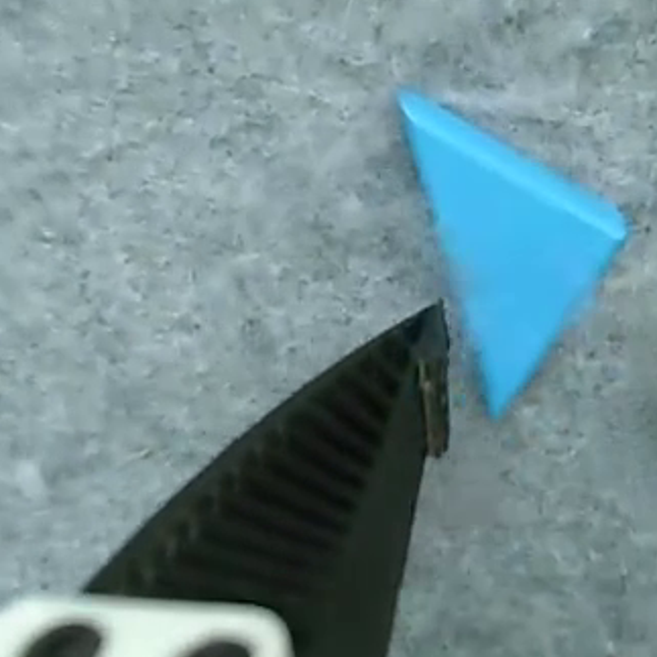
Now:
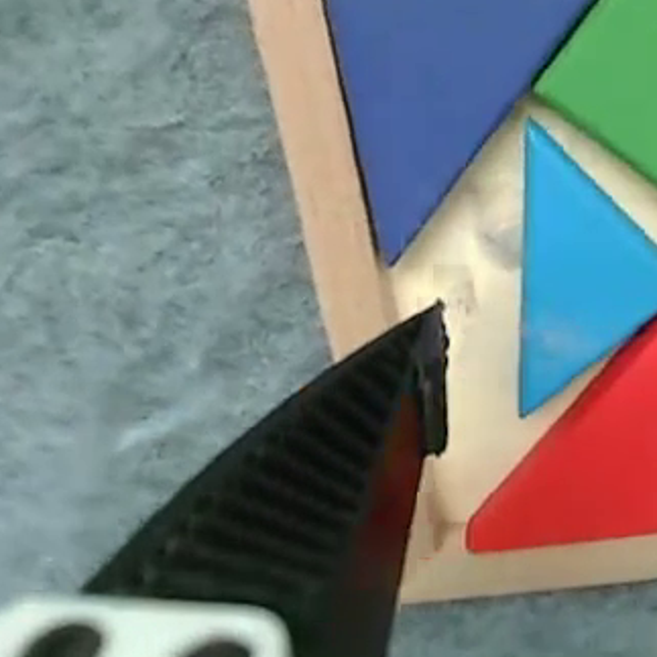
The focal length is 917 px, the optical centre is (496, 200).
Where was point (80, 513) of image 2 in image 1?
[323, 201]
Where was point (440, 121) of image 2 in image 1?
out of view
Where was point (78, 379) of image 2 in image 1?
[400, 21]
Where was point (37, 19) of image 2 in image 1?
out of view
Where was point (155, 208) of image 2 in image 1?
out of view
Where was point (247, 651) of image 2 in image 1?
on the gripper
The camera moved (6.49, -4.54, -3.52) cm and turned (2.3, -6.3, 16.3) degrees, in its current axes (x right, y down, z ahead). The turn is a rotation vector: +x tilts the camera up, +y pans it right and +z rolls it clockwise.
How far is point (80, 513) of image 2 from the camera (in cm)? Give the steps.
Same point in image 1: (323, 201)
Lens distortion: small
With the camera's turn undone = (323, 201) rotated by (-2.3, 6.3, -16.3) degrees = (436, 271)
Disparity in x = 436 − 80 = 356 px
Pixels from centre = 436 − 496 = -60 px
Depth = (focal length × move right − pixels from centre × move ahead) ÷ disparity = (917 × 6.49 − (-60) × (-3.52)) ÷ 356 = (5951.33 − 211.2) ÷ 356 = 5740.13 ÷ 356 = 16.1 cm
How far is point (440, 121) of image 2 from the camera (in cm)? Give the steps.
Same point in image 1: out of view, so can't triangulate
Depth by eye ≈ 13.1 cm
